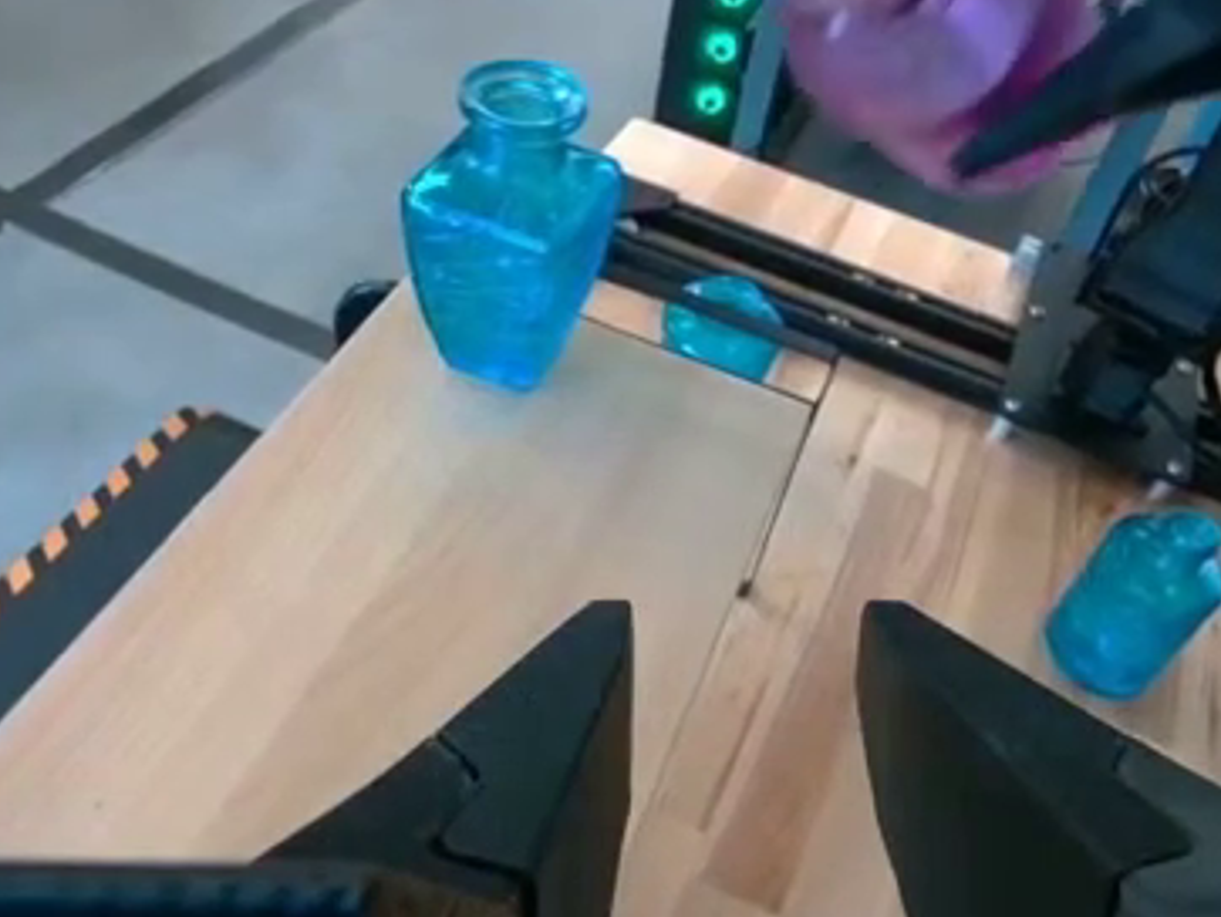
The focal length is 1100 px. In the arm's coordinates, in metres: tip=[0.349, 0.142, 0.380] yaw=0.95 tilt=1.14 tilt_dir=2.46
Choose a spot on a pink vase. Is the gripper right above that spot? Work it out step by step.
Pink vase: at (935, 8)
Spot straight below the gripper: below the picture
Error right in the picture: about 0.044 m
Error up in the picture: about 0.152 m
Picture right, in the arm's axes = (cos(yaw), sin(yaw)) = (cos(0.95), sin(0.95)) = (0.582, 0.813)
Picture up, in the arm's axes = (-sin(yaw), cos(yaw)) = (-0.813, 0.582)
Move = error right * picture right + error up * picture up = 0.044 * (0.582, 0.813) + 0.152 * (-0.813, 0.582) = (-0.098, 0.124) m
Goal = tip + move = (0.349, 0.142) + (-0.098, 0.124) = (0.251, 0.266) m
Distance to move = sqrt((-0.098)^2 + 0.124^2) = 0.158 m
Lined up (within 0.02 m)? 0.158 >= 0.02, so no
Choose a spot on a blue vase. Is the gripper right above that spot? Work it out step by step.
Blue vase: at (507, 203)
Spot straight below the gripper: below the picture
Error right in the picture: about -0.050 m
Error up in the picture: about 0.289 m
Picture right, in the arm's axes = (cos(yaw), sin(yaw)) = (cos(0.95), sin(0.95)) = (0.582, 0.813)
Picture up, in the arm's axes = (-sin(yaw), cos(yaw)) = (-0.813, 0.582)
Move = error right * picture right + error up * picture up = -0.050 * (0.582, 0.813) + 0.289 * (-0.813, 0.582) = (-0.264, 0.128) m
Goal = tip + move = (0.349, 0.142) + (-0.264, 0.128) = (0.085, 0.270) m
Distance to move = sqrt((-0.264)^2 + 0.128^2) = 0.293 m
Lined up (within 0.02 m)? 0.293 >= 0.02, so no
